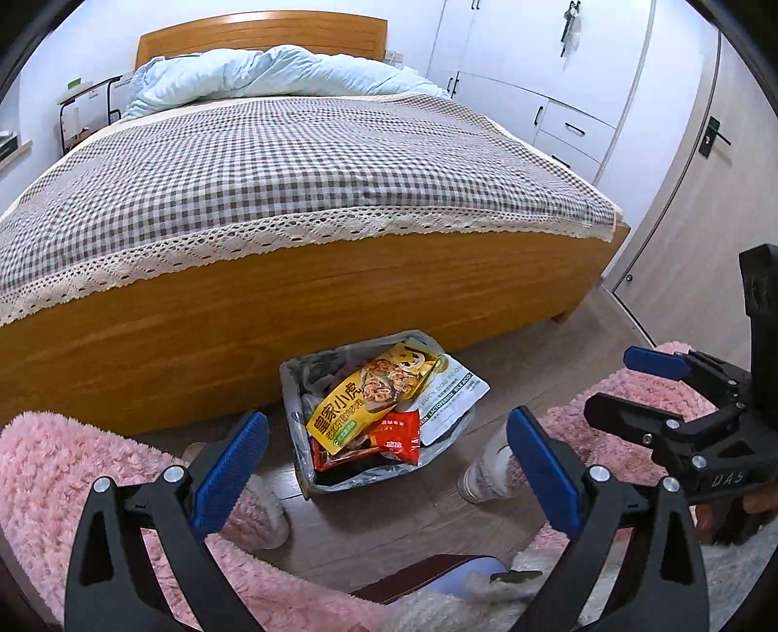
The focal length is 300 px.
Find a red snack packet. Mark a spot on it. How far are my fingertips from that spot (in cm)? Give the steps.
Where the fingertips would meet: pixel (385, 406), depth ≈ 13.1 cm
Red snack packet: pixel (395, 433), depth ≈ 40.0 cm
Forward = object depth - fingertip depth = 40.0 - 13.1 = 26.9 cm
Right of the fingertips ≈ 1.3 cm
Down from the fingertips ≈ 11.2 cm
Straight-line distance = √(forward² + right² + down²) = √(26.9² + 1.3² + 11.2²) = 29.2 cm
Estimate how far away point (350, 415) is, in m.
0.388
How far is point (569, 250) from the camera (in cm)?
54.6
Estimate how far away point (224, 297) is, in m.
0.299
